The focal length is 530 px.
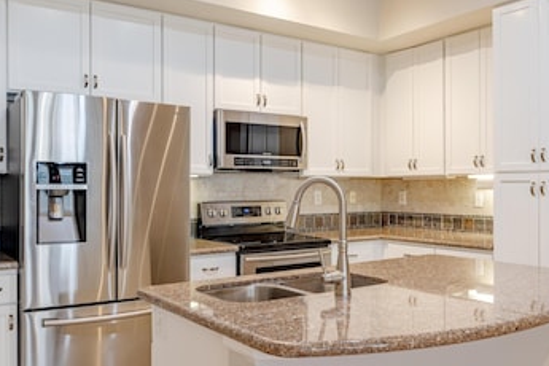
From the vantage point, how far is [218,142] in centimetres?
363

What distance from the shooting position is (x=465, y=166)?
12.8 feet

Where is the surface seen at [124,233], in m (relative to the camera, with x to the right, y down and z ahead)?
(-0.82, 0.28, 2.91)

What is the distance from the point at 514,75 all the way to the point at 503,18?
39 cm

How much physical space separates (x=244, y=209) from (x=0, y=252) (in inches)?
65.9

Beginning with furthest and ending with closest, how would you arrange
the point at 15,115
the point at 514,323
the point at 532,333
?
the point at 15,115 > the point at 532,333 > the point at 514,323

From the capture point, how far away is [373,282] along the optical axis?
2.01 metres

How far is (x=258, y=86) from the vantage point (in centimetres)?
390

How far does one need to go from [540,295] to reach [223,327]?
1043 mm

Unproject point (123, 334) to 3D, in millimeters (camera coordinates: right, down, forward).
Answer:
(-829, 834, 2876)

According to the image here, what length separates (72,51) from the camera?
123 inches

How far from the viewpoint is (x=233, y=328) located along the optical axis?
133cm

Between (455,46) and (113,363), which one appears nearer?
(113,363)

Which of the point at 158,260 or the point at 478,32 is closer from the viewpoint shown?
the point at 158,260

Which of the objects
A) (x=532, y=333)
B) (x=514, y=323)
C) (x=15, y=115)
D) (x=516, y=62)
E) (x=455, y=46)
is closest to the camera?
(x=514, y=323)

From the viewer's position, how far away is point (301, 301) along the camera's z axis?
1631mm

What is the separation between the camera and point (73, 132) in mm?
2762

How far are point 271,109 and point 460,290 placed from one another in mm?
2445

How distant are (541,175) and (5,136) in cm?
308

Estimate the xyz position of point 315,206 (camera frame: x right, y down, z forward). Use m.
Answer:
(0.35, 0.20, 4.51)

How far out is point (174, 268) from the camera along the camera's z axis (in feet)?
10.1

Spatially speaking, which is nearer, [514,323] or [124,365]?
[514,323]

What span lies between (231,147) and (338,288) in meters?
2.04
